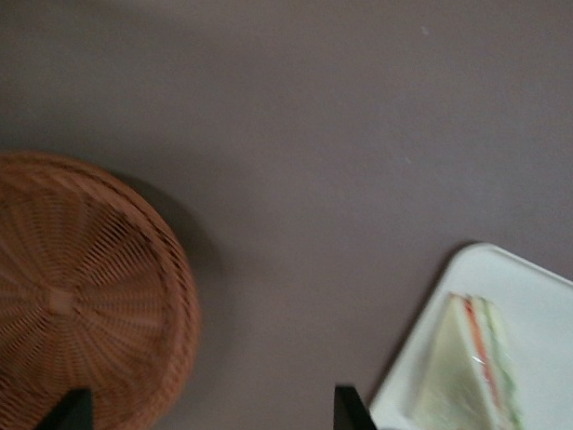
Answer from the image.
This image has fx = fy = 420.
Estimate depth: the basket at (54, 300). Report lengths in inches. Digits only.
16.5
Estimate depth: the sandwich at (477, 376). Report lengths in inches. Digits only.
17.4
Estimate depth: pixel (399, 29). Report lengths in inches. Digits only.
15.8
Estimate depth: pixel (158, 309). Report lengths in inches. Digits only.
16.4
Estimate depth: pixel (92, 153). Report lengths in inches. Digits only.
16.2
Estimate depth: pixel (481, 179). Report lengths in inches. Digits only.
16.5
